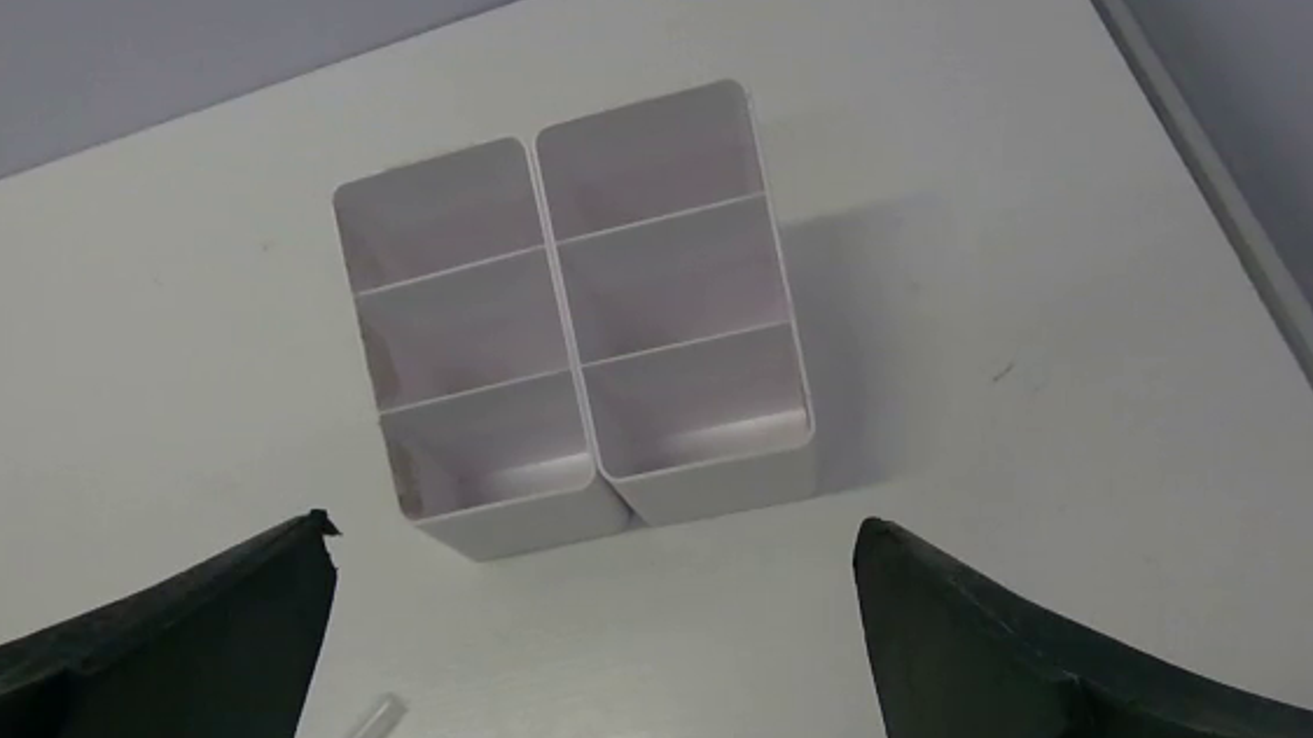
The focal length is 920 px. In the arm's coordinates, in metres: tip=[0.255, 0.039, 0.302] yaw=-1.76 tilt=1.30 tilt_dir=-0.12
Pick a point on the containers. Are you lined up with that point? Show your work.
Containers: at (723, 477)
Spot straight below the gripper: (786, 730)
Error right in the picture: about -0.015 m
Error up in the picture: about 0.102 m
Picture right, in the arm's axes = (cos(yaw), sin(yaw)) = (cos(-1.76), sin(-1.76)) = (-0.188, -0.982)
Picture up, in the arm's axes = (-sin(yaw), cos(yaw)) = (0.982, -0.188)
Move = error right * picture right + error up * picture up = -0.015 * (-0.188, -0.982) + 0.102 * (0.982, -0.188) = (0.103, -0.004) m
New position = tip + move = (0.255, 0.039) + (0.103, -0.004) = (0.358, 0.035) m
Length of the move = sqrt(0.103^2 + (-0.004)^2) = 0.103 m
Lined up (within 0.02 m)? 0.103 >= 0.02, so no
